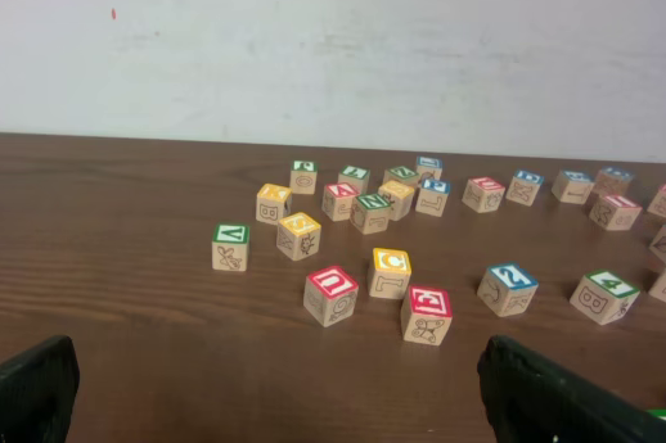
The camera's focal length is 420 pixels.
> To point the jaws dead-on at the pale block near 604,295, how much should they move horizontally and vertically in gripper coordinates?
right by 26.6 cm; down by 13.5 cm
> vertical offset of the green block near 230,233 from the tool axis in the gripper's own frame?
down by 10.7 cm
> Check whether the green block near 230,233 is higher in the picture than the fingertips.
yes
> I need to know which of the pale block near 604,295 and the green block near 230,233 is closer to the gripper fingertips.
the green block
